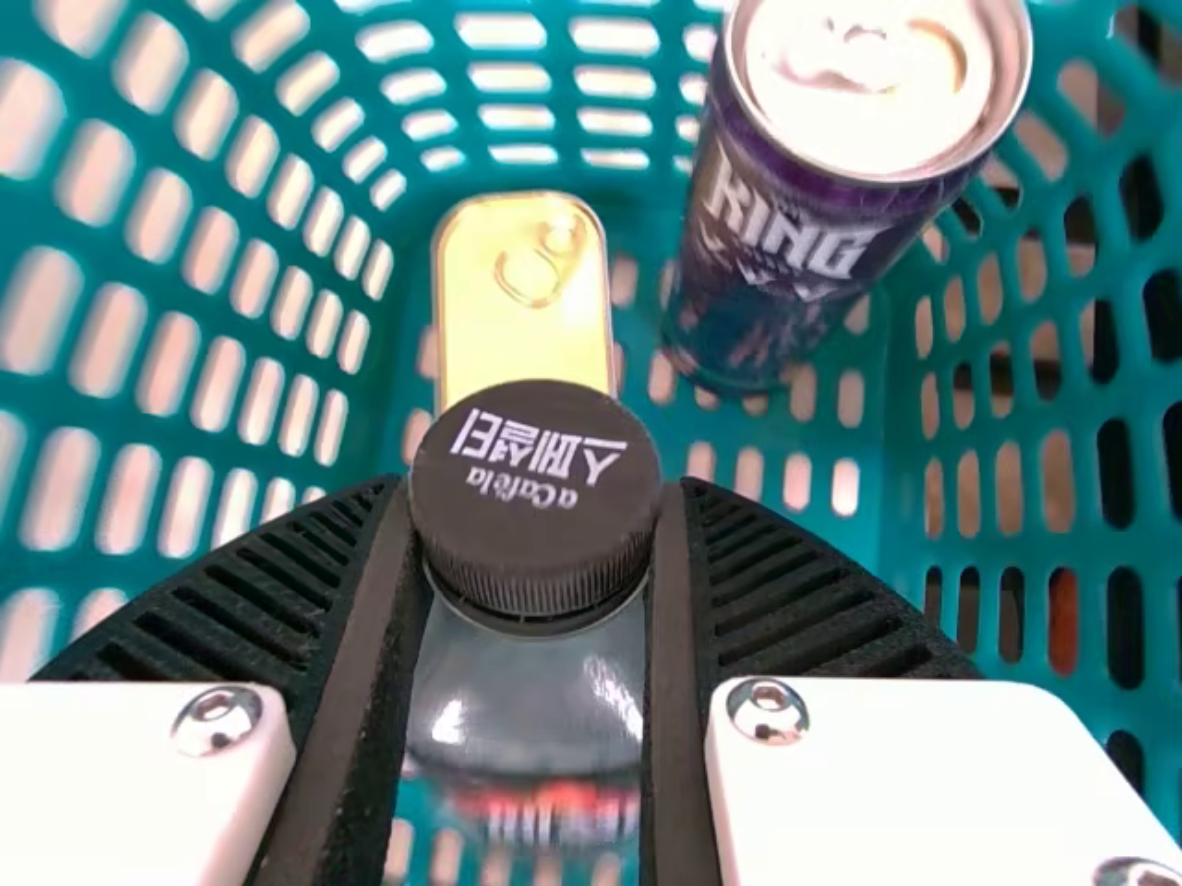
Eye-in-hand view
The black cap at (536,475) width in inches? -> ~1.5 in
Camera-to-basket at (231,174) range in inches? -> ~7.4 in
